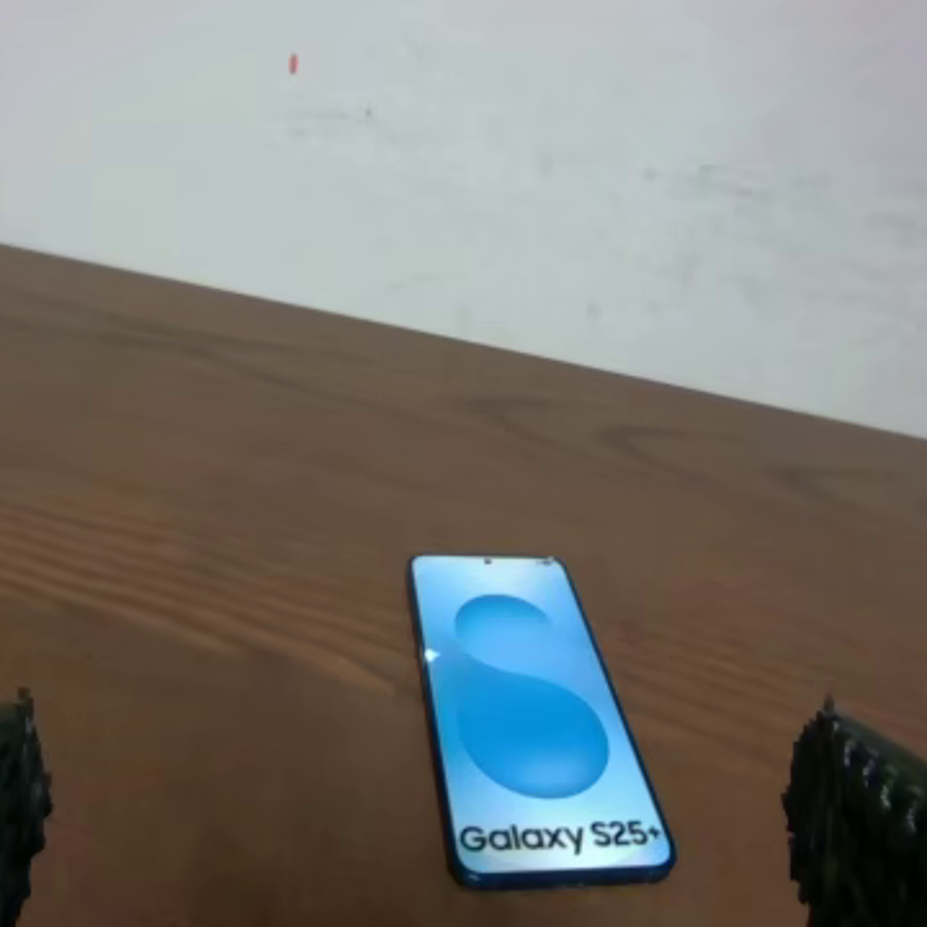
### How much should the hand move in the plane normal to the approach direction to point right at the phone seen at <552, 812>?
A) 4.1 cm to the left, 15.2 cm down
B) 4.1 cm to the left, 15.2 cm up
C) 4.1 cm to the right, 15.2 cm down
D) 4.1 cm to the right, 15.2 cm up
C

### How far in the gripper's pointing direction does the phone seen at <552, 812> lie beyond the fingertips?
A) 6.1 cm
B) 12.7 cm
B

